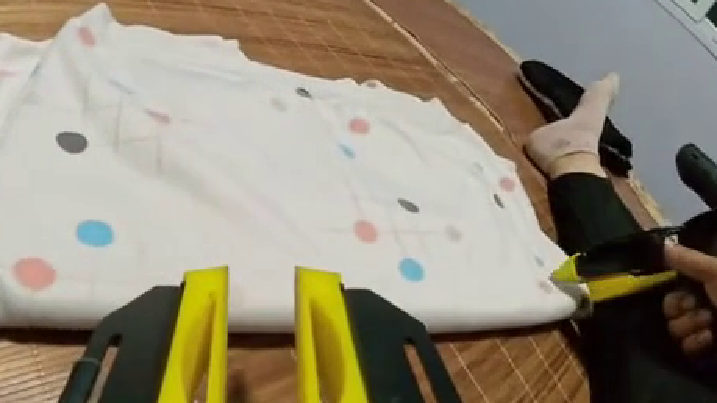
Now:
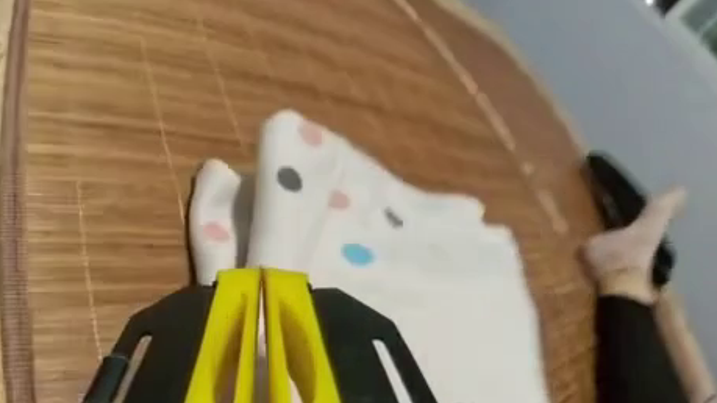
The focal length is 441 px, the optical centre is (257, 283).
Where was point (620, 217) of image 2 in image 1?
[562, 111]
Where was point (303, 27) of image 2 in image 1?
out of view
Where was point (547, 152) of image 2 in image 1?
[476, 64]
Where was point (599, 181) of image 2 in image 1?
[535, 85]
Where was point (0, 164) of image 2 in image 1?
out of view
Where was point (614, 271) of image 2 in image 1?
[563, 156]
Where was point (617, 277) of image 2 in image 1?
[567, 160]
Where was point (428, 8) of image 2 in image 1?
out of view
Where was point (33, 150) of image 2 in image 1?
out of view
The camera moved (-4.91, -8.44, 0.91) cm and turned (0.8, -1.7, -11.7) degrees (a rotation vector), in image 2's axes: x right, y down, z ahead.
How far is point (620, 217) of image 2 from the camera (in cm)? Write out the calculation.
Same point in image 1: (562, 111)
Lens distortion: too large to triangulate
Estimated depth ≈ 98.1 cm
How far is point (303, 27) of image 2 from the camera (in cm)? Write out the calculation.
Same point in image 1: out of view, so can't triangulate
Estimated depth ≈ 62.5 cm
